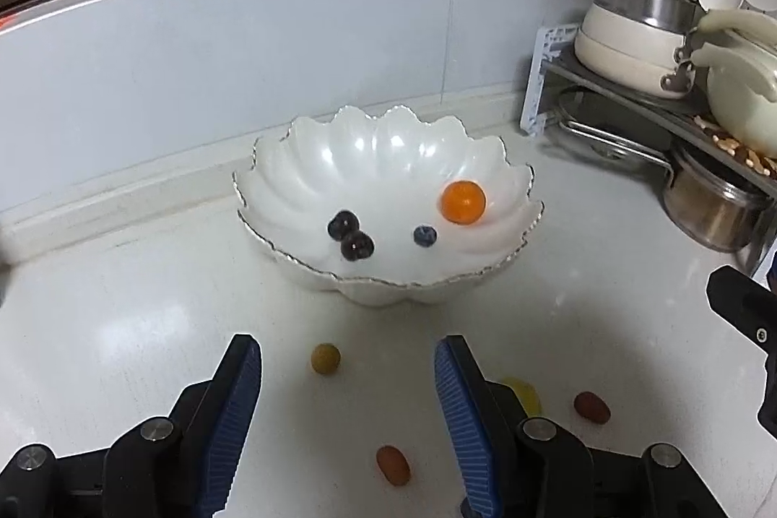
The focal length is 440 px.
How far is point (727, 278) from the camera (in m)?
0.120
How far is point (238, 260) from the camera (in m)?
0.409
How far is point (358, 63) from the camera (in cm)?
48.5
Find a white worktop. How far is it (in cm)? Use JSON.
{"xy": [100, 392], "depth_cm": 29.4}
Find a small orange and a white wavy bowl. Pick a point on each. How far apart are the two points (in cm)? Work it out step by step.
Small orange: at (463, 202), depth ≈ 42.0 cm
White wavy bowl: at (281, 168), depth ≈ 45.6 cm
Difference across the image ≈ 18.5 cm
Depth difference = 45.6 − 42.0 = 3.6 cm
Distance = √(difference across the image² + depth difference²) = √(18.5² + 3.6²) = 18.8 cm
